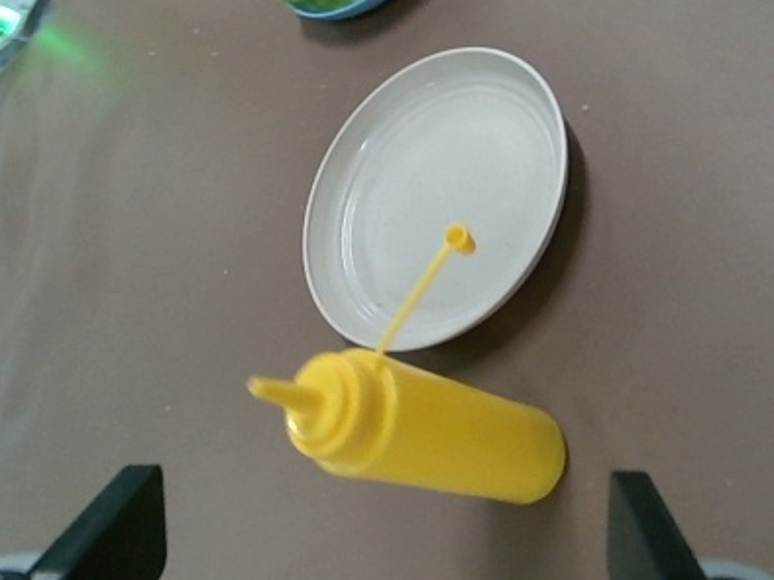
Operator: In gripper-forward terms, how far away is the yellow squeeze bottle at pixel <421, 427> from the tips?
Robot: Close to 12.5 centimetres.
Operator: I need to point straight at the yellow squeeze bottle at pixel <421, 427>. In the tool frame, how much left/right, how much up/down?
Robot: The gripper should go 0.4 centimetres right and 3.9 centimetres down.
